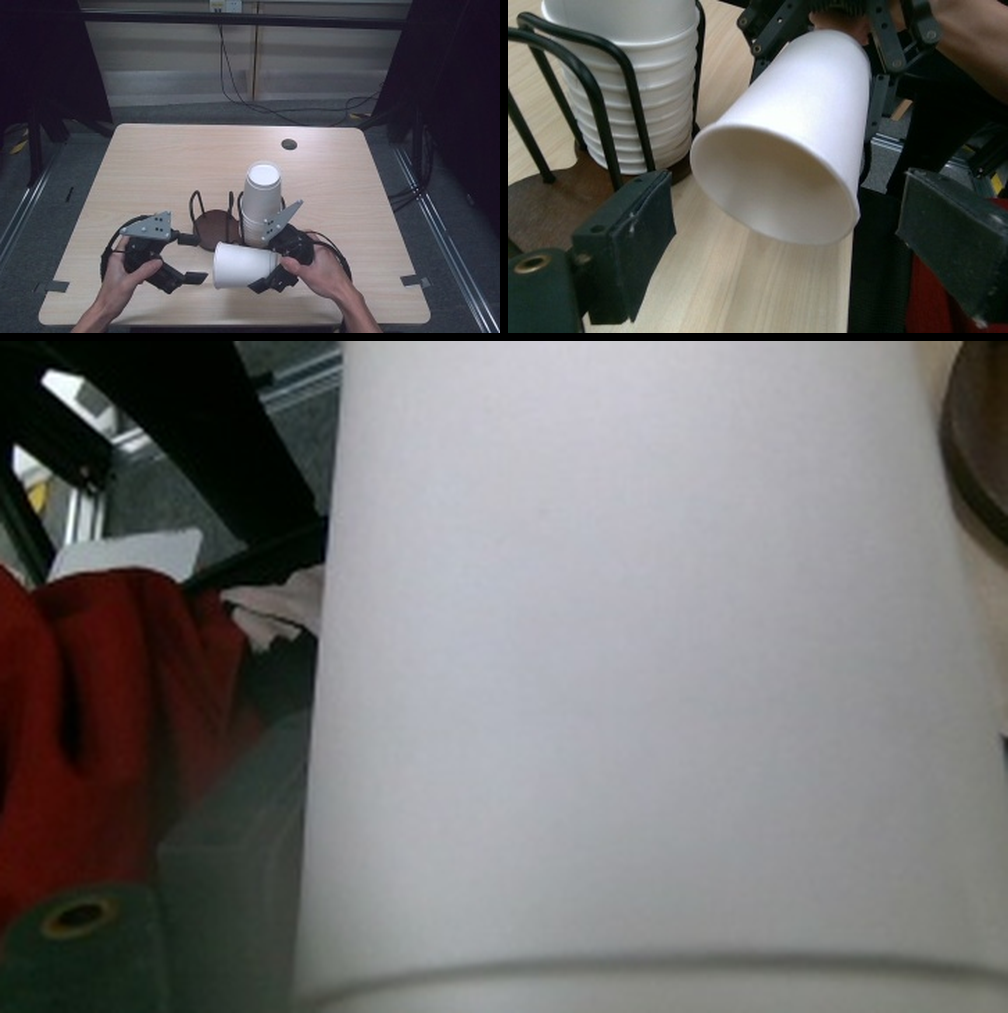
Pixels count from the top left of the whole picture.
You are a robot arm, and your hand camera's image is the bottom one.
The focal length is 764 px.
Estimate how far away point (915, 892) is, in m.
0.055
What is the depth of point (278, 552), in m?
0.454
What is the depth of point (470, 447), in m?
0.066
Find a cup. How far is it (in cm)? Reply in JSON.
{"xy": [659, 685], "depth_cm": 5.7}
